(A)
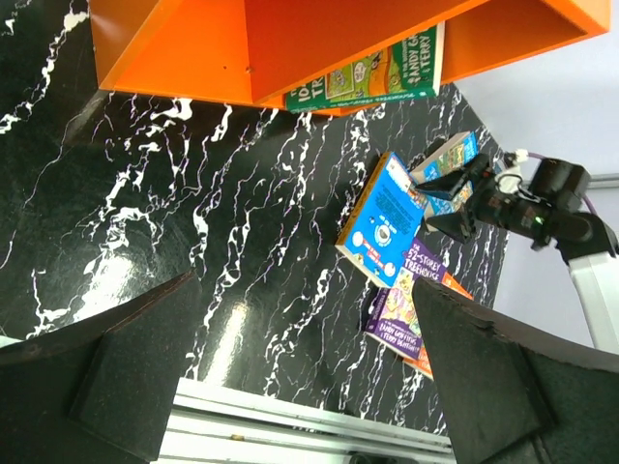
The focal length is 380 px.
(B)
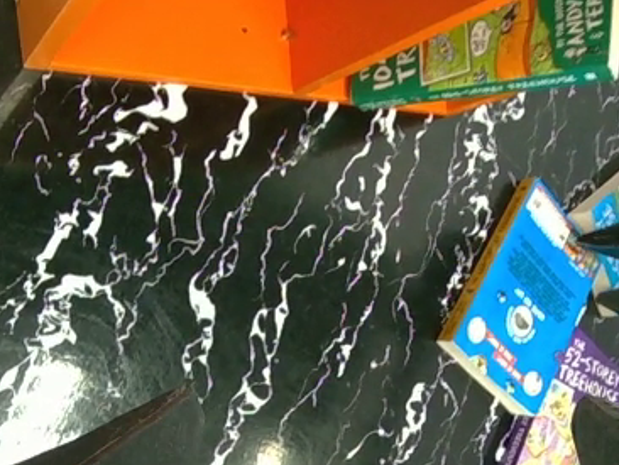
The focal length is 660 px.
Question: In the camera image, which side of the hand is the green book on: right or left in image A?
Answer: right

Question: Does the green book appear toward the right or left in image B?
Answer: right

